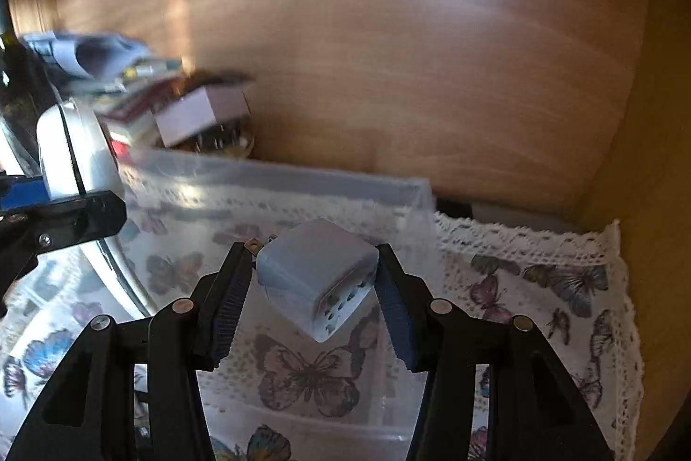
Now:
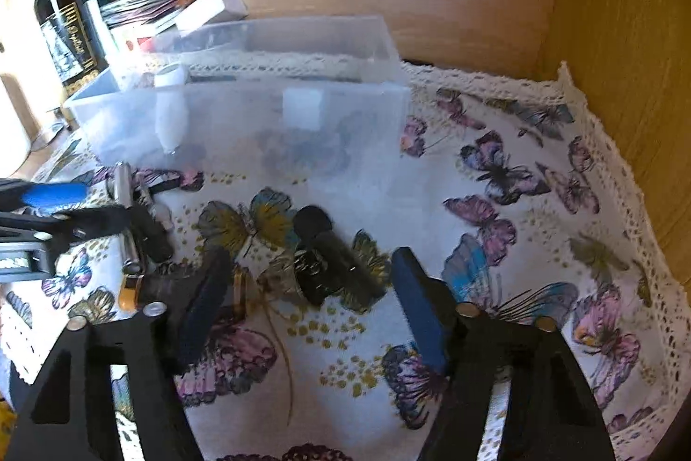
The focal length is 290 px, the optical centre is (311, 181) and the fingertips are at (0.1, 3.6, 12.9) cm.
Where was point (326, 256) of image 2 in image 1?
out of view
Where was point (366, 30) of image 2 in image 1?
[405, 193]
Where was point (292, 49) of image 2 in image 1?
[302, 191]
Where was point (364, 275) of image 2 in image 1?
out of view
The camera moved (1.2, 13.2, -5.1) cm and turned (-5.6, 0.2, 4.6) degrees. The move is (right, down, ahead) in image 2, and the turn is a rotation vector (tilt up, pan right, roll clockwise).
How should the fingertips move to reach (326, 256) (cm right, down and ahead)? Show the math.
Match in image 1: out of view, so can't triangulate
Depth ≈ 13.7 cm
Right of the camera = (x - centre x) × depth / focal length = (326 - 311) × 13.7 / 290 = 0.7 cm
Down from the camera = (y - centre y) × depth / focal length = (256 - 181) × 13.7 / 290 = 3.5 cm
Offset = (right, down, depth) - fingertips = (0.7, 3.5, 13.7) - (0.1, 3.6, 12.9) = (0.6, -0.1, 0.8) cm
Would closing now pinch that exact spot? maybe
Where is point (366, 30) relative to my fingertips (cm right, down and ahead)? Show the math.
Match in image 1: (405, 193)
Lens distortion: too large to triangulate
Depth ≈ 25.0 cm
Right of the camera ≈ 5.3 cm
Down from the camera ≈ -14.6 cm
Offset = (right, down, depth) - fingertips = (5.3, -14.6, 25.0) - (0.1, 3.6, 12.9) = (5.2, -18.2, 12.1) cm
Would closing now pinch that exact spot? no
